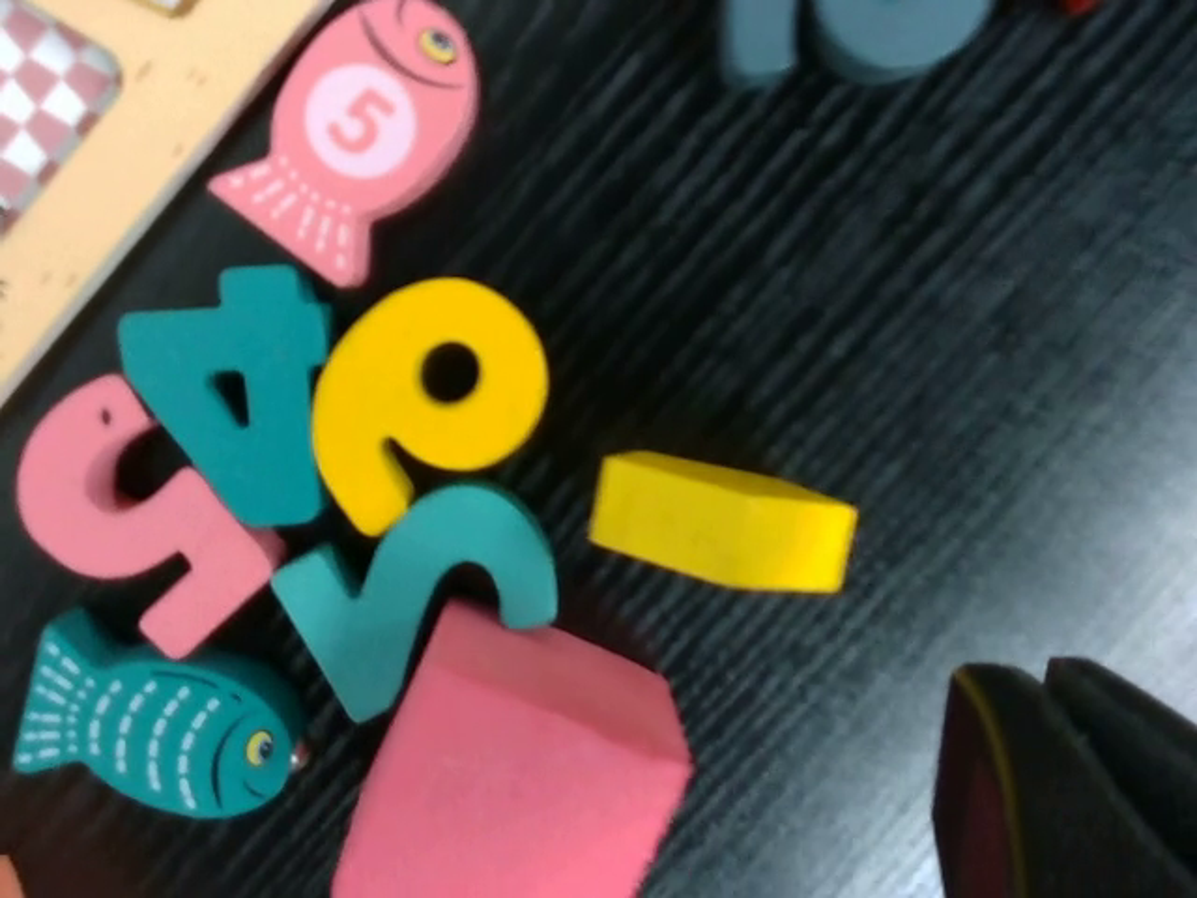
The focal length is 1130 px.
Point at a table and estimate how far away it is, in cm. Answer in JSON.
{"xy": [973, 283], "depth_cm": 17.2}
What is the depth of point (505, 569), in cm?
16.5
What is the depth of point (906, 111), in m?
0.169
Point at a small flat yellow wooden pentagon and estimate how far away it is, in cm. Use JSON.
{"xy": [721, 521], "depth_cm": 14.7}
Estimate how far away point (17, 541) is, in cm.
17.5
